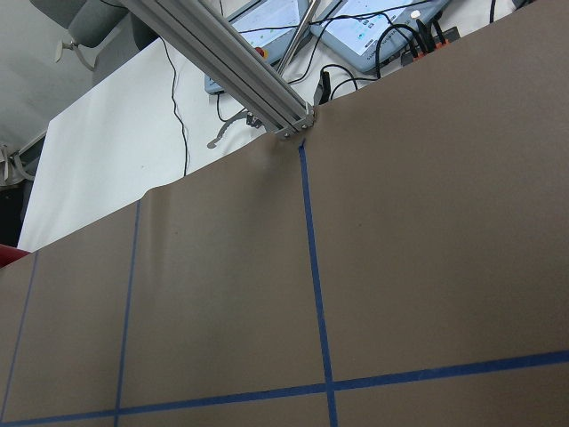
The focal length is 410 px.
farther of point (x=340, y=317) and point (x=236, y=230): Point (x=236, y=230)
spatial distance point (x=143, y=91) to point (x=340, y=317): 1.021 metres
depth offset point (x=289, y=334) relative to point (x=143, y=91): -0.709 metres
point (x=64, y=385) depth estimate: 0.780 metres
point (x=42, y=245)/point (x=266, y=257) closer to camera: Point (x=266, y=257)
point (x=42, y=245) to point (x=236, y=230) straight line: 0.919 metres
